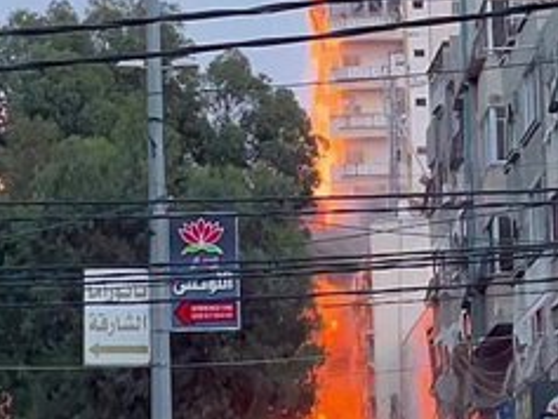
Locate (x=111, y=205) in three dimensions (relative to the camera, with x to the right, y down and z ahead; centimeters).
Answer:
(-305, -6, 4963)

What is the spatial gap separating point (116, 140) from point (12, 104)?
20.4 ft

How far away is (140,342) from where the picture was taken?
129 ft

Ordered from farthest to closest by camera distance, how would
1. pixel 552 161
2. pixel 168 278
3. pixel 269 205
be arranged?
pixel 552 161
pixel 269 205
pixel 168 278

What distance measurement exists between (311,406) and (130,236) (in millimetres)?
6031

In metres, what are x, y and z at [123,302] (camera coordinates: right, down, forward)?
(-2.24, 1.34, 39.24)

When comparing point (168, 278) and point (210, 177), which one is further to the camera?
point (210, 177)

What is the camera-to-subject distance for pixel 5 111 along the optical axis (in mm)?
68545

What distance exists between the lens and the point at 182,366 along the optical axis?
56174mm

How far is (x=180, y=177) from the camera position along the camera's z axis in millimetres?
59124

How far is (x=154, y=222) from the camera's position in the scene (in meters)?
39.4

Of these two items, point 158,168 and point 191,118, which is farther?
point 191,118

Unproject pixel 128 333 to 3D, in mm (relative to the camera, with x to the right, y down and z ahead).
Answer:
(-2173, 1783, 39311)

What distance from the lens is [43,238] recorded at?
58176mm

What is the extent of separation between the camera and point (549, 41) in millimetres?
70815

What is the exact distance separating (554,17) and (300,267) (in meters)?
27.9

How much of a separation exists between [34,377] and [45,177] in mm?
4370

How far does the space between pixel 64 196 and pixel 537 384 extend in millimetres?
15168

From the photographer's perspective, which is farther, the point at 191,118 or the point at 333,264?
the point at 191,118

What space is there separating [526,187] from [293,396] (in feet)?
58.8

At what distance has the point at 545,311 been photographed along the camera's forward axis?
72720 millimetres

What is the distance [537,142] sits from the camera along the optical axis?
240 ft

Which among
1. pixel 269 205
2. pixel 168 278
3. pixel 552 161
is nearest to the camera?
pixel 168 278
